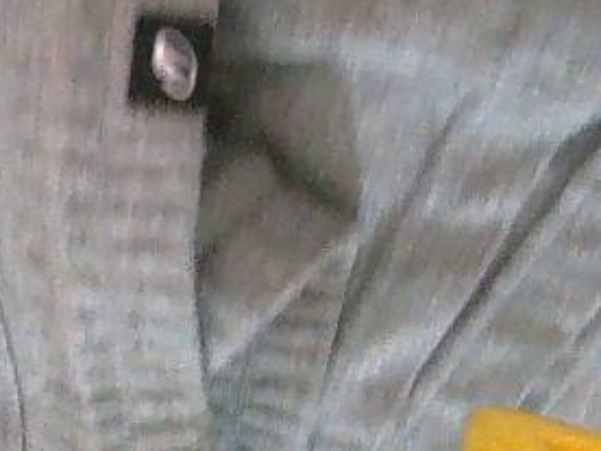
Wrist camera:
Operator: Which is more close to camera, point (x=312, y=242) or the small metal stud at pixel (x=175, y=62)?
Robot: small metal stud at pixel (x=175, y=62)
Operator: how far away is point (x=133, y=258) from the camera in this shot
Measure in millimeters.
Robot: 159
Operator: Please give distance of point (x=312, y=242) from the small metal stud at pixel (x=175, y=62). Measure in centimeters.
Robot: 5.6
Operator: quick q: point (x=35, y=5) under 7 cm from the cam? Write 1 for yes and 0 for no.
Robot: 0
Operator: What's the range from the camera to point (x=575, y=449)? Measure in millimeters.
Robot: 86
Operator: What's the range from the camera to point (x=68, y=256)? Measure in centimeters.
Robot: 15.9
